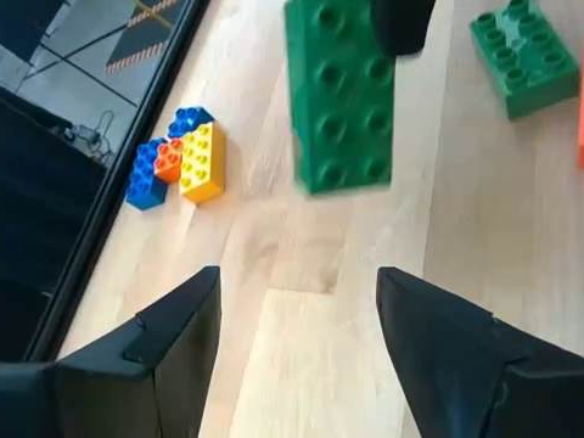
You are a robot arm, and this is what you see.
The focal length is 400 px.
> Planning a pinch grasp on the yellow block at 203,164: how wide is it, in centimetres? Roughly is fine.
3 centimetres
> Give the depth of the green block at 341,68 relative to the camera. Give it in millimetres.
119 millimetres
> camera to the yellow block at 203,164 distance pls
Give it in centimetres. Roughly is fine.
32 centimetres
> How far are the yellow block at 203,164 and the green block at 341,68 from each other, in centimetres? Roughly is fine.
21 centimetres
